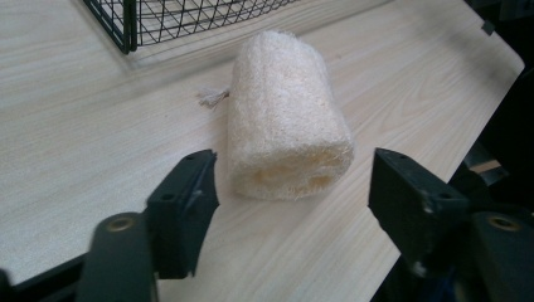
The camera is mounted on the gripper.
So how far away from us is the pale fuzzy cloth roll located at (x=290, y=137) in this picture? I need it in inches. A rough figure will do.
5
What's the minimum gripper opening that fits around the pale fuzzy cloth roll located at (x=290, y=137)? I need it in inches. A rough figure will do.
2
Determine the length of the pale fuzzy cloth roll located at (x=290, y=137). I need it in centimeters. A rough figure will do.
9
